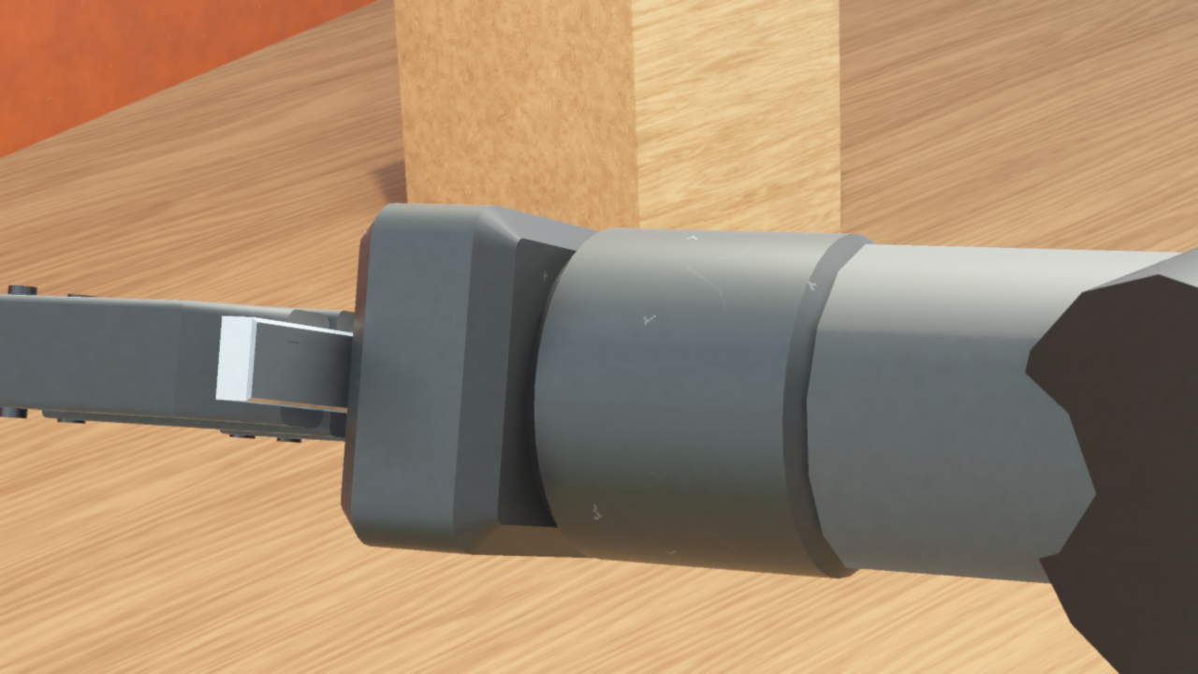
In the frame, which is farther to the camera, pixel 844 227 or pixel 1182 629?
pixel 844 227

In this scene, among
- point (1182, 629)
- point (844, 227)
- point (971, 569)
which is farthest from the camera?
point (844, 227)

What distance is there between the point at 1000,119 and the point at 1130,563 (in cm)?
364.7

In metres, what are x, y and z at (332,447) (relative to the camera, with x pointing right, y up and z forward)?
(-0.278, -0.116, 3.061)

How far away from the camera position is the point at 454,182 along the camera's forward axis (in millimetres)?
3509

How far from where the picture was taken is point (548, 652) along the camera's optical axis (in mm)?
2627

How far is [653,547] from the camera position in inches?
16.92

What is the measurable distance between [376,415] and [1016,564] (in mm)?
95

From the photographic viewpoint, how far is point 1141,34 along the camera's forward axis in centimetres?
433.8

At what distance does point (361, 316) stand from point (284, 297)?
10.037 ft

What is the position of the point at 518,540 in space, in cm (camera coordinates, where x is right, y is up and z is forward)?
(-1.2, -3.0, 43.3)

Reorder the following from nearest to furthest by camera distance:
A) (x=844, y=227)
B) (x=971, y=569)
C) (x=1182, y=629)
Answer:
1. (x=1182, y=629)
2. (x=971, y=569)
3. (x=844, y=227)

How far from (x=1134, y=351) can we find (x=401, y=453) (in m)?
0.11

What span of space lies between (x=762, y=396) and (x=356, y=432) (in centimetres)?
6.2

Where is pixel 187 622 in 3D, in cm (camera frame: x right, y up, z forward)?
(-38.0, -26.4, 270.6)

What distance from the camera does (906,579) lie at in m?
2.73

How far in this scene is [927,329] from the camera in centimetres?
40.3

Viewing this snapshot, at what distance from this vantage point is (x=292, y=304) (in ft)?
11.31

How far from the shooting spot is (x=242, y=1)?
172.67 inches

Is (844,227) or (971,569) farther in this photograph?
(844,227)

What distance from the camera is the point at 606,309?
42.4cm

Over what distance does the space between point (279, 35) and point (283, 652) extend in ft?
6.52
